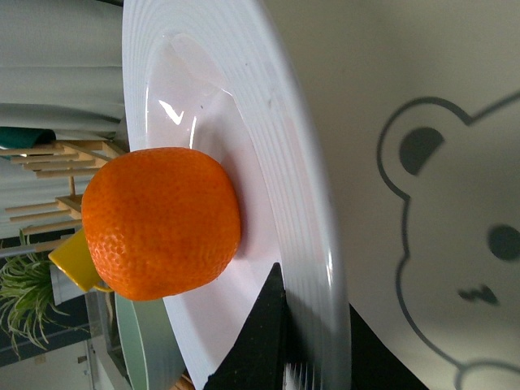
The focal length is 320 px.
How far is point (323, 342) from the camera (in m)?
0.07
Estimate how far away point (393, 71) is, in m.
0.11
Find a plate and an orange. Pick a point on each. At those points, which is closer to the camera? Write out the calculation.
Plate: pixel (212, 88), depth ~ 15.3 cm
Orange: pixel (159, 207), depth ~ 12.6 cm
Compare the depths: 12.6 < 15.3
Answer: orange
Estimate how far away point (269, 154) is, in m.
0.07
